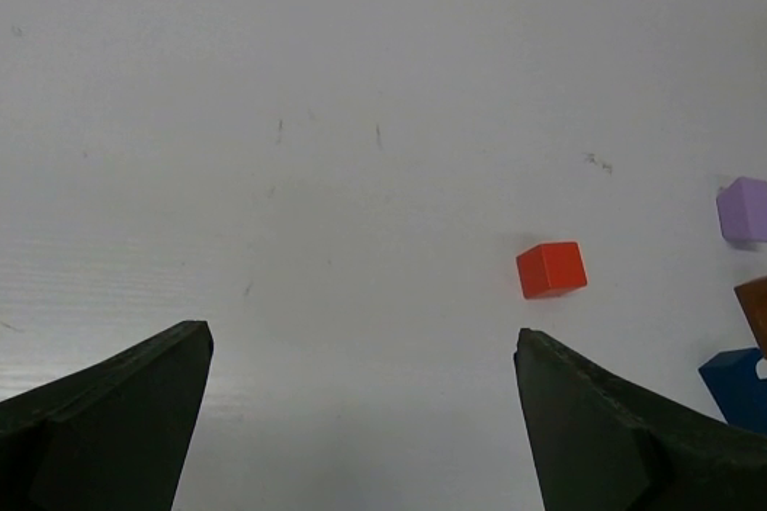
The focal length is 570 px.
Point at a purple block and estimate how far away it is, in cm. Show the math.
Pixel: (745, 203)
Endpoints: (741, 177), (751, 242)
Size in pixels = sqrt((751 - 741)^2 + (242 - 177)^2) = 66 px
Real size ≈ 5.1 cm
Distance = focal length * real size / size in pixels = 570 * 5.1 / 66 = 44.0 cm
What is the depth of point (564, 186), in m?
0.410
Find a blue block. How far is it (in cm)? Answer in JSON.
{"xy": [745, 397], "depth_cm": 38.2}
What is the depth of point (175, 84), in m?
0.335
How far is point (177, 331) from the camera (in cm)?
13.6
